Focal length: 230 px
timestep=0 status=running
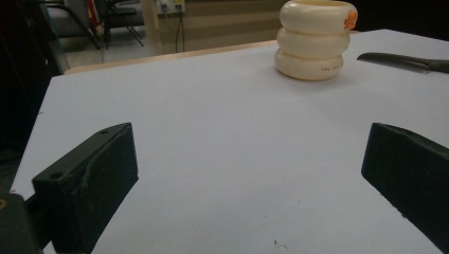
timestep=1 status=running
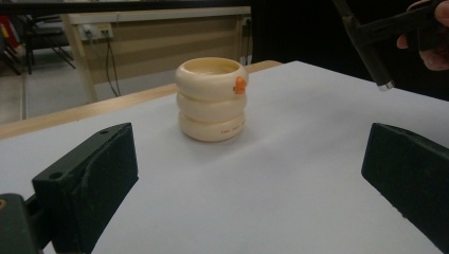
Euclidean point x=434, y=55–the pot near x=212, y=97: 28.1 centimeters
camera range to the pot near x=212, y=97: 29.2 centimeters
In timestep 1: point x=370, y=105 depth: 44.8 centimeters
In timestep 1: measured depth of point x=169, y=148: 32.0 centimeters
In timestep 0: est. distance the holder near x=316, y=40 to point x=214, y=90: 15.1 centimeters
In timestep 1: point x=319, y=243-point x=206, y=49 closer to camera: Point x=319, y=243
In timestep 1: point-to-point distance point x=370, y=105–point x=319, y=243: 34.8 centimeters
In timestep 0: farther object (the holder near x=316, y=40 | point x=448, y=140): The holder near x=316, y=40
